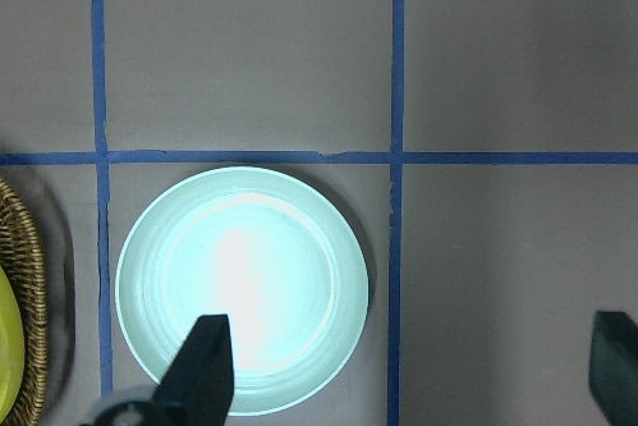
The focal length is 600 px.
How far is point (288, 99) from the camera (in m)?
0.483
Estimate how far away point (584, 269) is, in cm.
49.7
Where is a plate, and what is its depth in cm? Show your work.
Location: (244, 243)
Opposite edges: (128, 237), (358, 338)
Size in the image = sqrt((358 - 128)^2 + (338 - 237)^2) = 251 px
Physical size: about 19.8 cm
Distance = focal length * physical size / size in the image = 600 * 19.8 / 251 = 47.3 cm
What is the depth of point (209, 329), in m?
0.137
